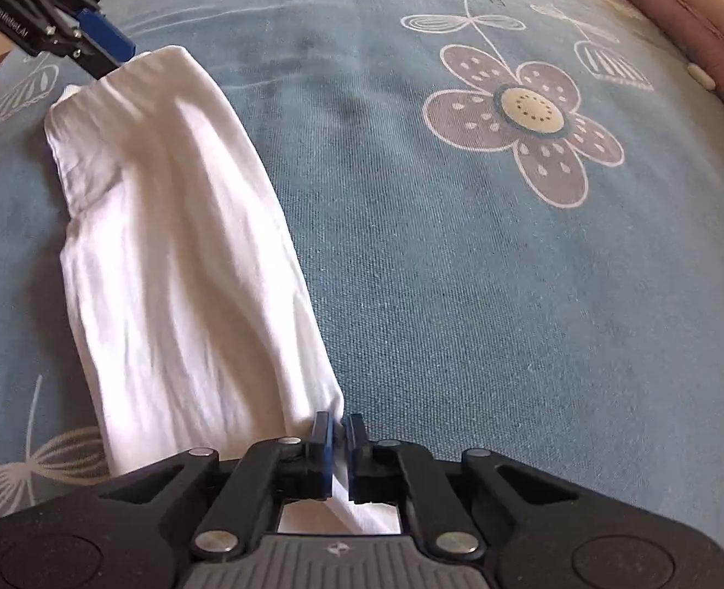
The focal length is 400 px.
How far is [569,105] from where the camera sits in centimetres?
27.9

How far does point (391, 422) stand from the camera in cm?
16.7

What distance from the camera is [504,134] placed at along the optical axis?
251 mm

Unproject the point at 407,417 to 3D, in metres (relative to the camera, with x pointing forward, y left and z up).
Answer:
(0.169, -0.020, -0.052)

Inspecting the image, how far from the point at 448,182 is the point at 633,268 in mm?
130

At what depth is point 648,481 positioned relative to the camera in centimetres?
16.4

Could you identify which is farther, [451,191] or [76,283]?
[451,191]

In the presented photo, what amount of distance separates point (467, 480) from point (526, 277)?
146mm

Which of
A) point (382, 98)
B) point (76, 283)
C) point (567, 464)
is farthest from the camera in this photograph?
point (382, 98)

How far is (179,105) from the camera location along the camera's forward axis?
0.17 meters

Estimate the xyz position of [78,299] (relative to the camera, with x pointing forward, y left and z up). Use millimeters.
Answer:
(138, 115, 0)

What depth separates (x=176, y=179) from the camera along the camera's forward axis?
168 millimetres

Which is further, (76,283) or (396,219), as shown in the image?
(396,219)

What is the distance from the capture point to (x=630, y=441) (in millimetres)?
172

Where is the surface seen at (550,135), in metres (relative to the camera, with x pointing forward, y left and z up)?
(0.256, -0.136, 0.116)

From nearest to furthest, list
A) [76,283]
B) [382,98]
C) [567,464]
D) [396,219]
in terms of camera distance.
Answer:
[76,283], [567,464], [396,219], [382,98]

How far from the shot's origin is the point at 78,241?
14.7 cm

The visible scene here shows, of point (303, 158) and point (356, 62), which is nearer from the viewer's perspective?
point (303, 158)

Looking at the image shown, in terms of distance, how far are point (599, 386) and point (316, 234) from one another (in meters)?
0.17

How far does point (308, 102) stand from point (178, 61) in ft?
0.30

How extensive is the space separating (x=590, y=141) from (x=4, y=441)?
428 mm

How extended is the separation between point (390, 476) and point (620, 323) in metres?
0.18

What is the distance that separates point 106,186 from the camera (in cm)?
17.1
